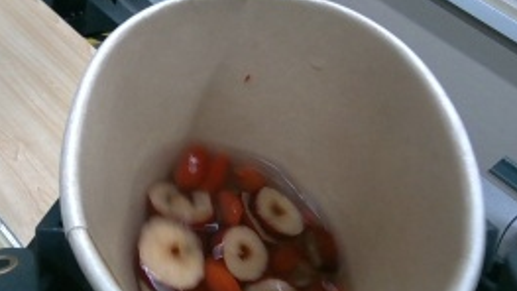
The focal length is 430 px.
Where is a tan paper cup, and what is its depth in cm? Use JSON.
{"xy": [252, 71], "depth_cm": 12.2}
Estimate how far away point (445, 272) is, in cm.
7.2
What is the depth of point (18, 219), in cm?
35.5
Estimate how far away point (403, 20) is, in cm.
125.4
